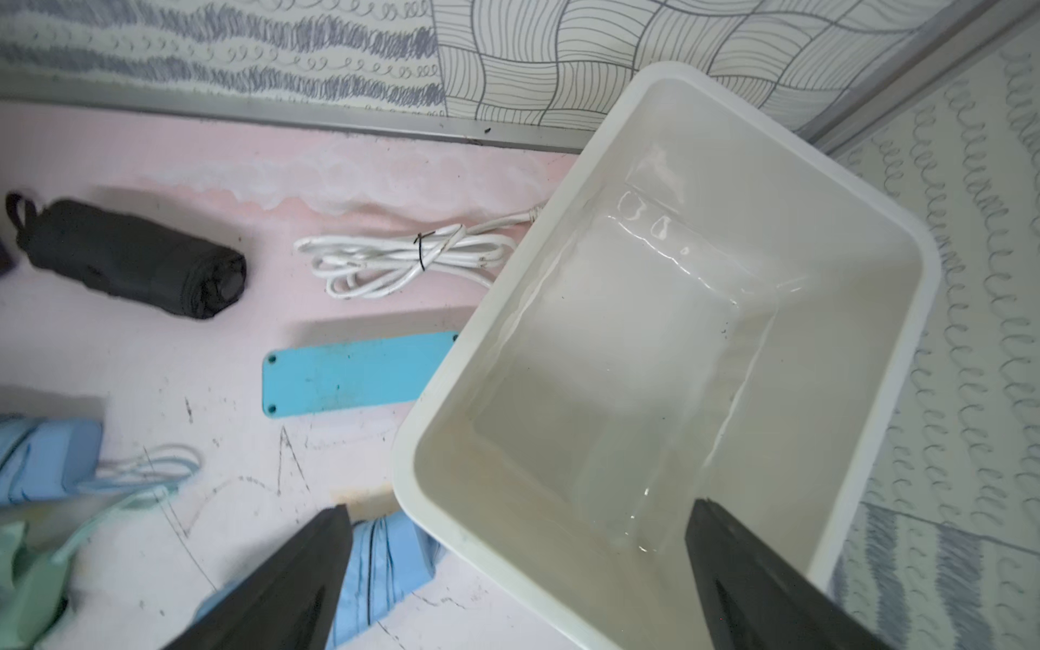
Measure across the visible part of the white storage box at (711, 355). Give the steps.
True span ~ 29.2 cm
Endpoints: (539, 613), (839, 167)
Span in the image = sqrt((839 - 539)**2 + (613 - 167)**2) = 538 px
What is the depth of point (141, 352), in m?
0.309
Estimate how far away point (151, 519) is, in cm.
28.7
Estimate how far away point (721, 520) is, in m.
0.083
